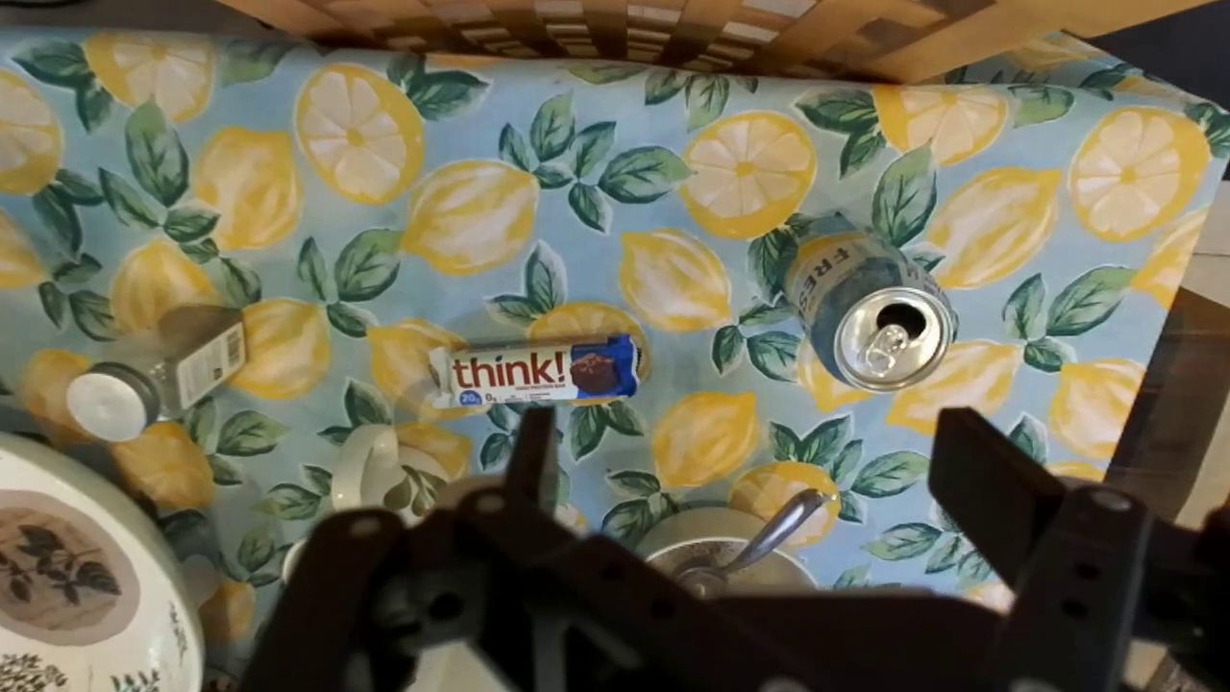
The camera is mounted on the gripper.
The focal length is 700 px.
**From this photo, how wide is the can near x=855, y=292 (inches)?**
~2.4 inches

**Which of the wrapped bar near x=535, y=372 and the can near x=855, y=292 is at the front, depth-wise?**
the can

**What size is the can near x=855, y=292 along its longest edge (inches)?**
~3.7 inches

